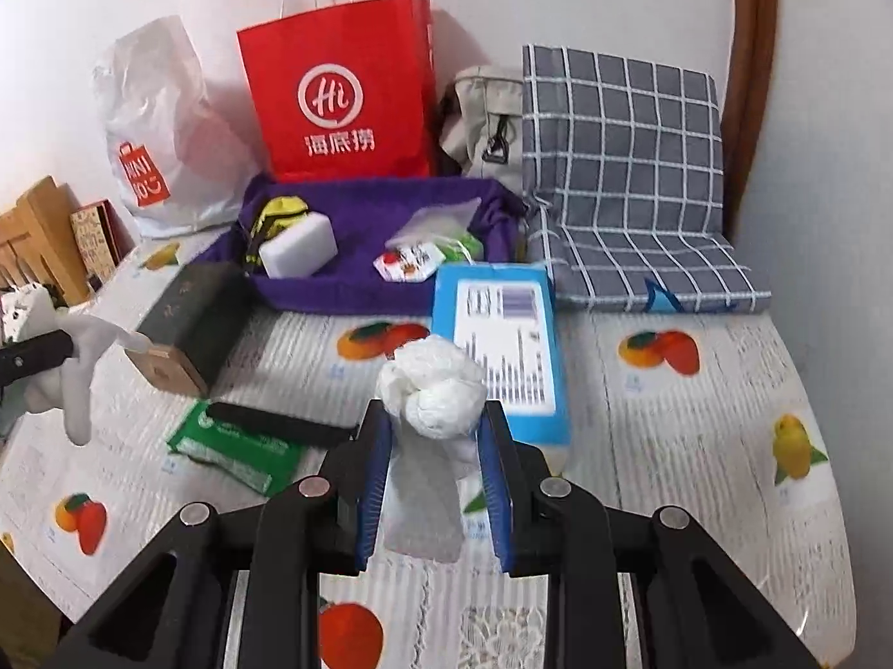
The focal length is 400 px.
dist the grey grid-patterned cloth at (x=621, y=139) to the white tissue ball at (x=446, y=409)?
40.1 cm
need width of the white tissue ball at (x=446, y=409)
2.3 cm
For my depth test, please say which of the grey grid-patterned cloth and the white tissue ball at (x=446, y=409) is the farther object.
the grey grid-patterned cloth
